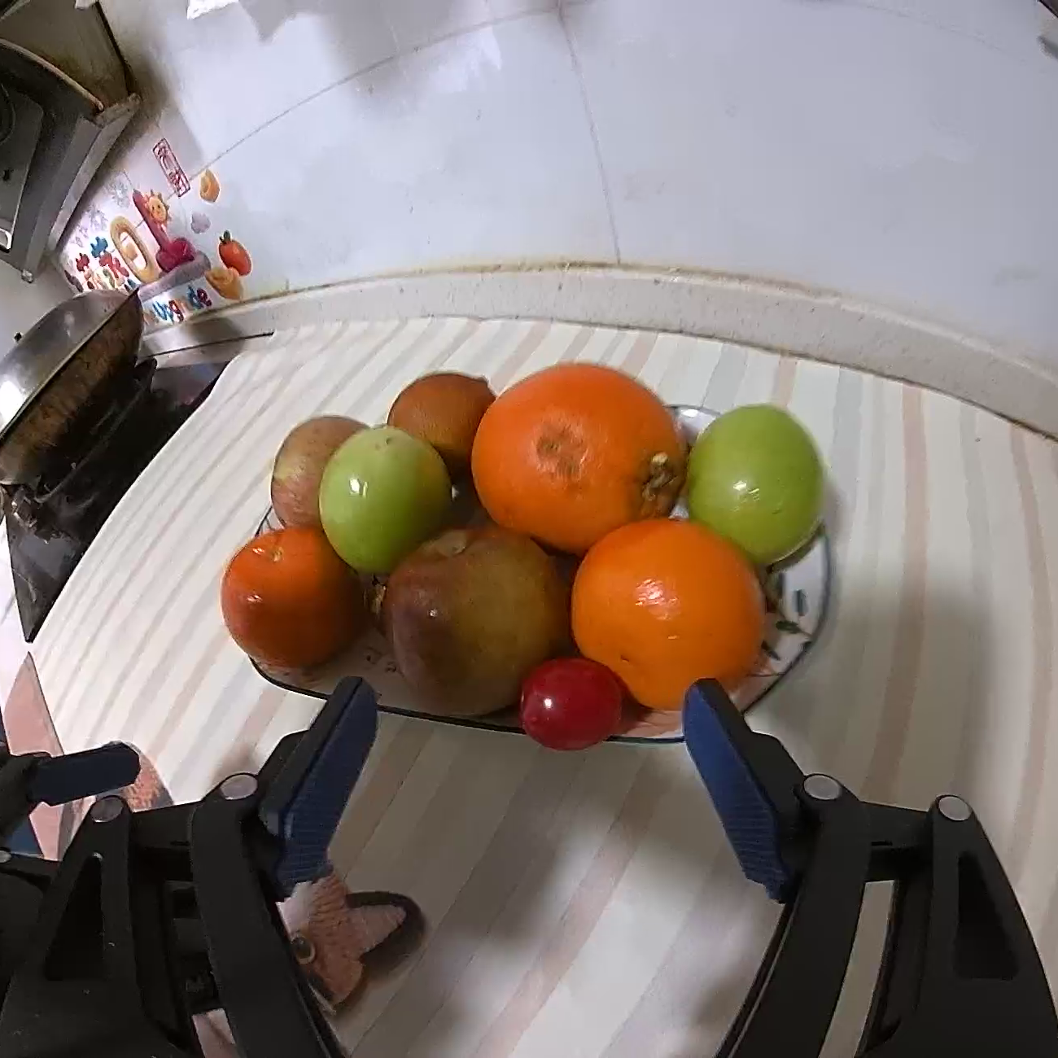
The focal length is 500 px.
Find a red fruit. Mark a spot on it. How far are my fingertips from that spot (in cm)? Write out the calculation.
Where the fingertips would meet: at (531, 691), depth ≈ 12.9 cm
Red fruit: at (570, 702), depth ≈ 14.3 cm
Forward = object depth - fingertip depth = 14.3 - 12.9 = 1.4 cm
Right of the fingertips ≈ 1.2 cm
Down from the fingertips ≈ 0.7 cm
Straight-line distance = √(forward² + right² + down²) = √(1.4² + 1.2² + 0.7²) = 2.0 cm
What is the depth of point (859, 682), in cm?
16.2
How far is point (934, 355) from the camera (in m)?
0.21
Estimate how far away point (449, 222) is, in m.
0.32
